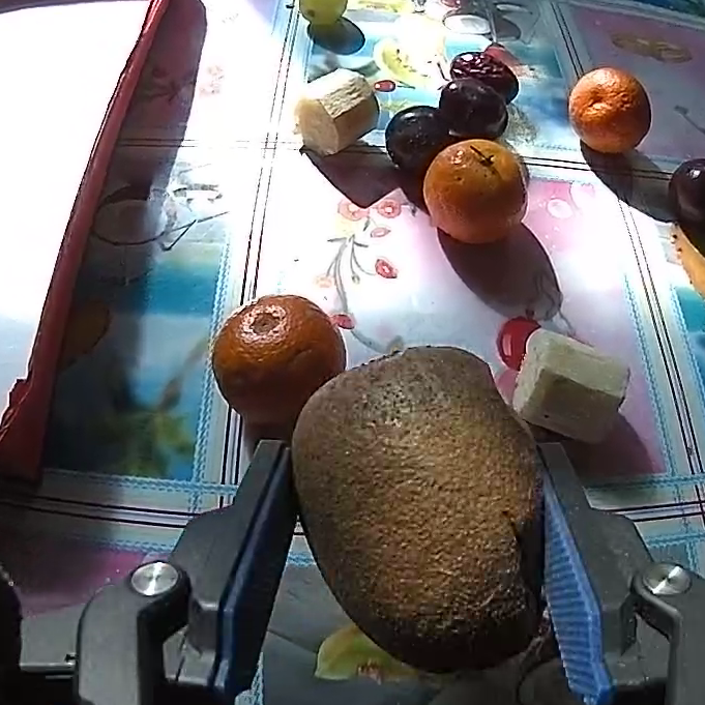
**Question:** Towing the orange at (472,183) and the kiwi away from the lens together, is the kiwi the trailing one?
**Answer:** Yes

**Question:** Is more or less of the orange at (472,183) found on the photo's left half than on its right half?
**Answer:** Less

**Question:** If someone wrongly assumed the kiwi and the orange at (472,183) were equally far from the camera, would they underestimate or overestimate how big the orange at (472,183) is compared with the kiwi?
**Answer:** Underestimate

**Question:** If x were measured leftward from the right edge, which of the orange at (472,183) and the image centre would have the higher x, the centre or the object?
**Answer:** The centre

